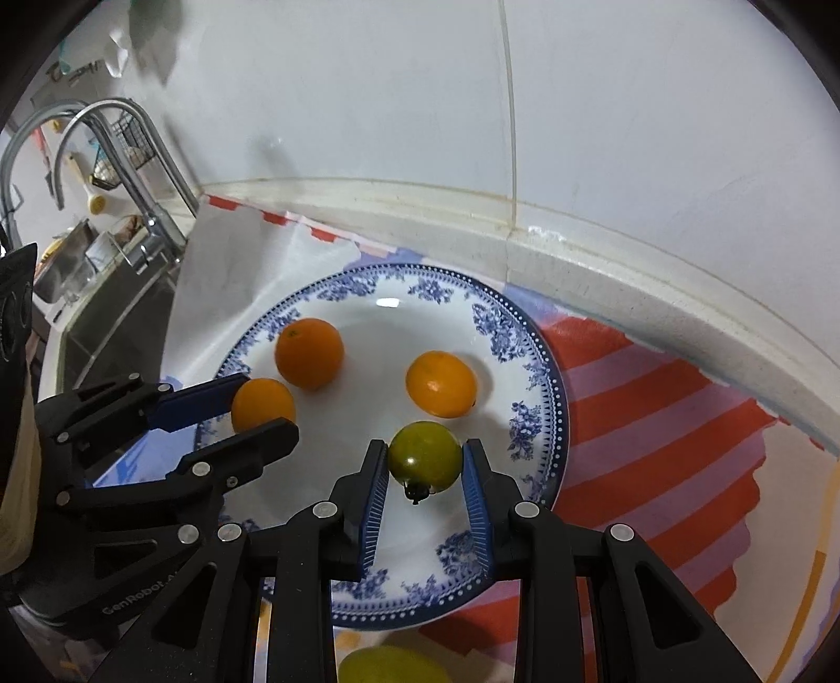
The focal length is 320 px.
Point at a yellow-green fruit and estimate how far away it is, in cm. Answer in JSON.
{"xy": [424, 454], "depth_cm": 10.9}
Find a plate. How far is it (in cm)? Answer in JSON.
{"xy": [392, 311], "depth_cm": 20.6}
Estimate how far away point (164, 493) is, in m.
0.07
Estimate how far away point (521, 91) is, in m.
0.11
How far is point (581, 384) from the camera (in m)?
0.16
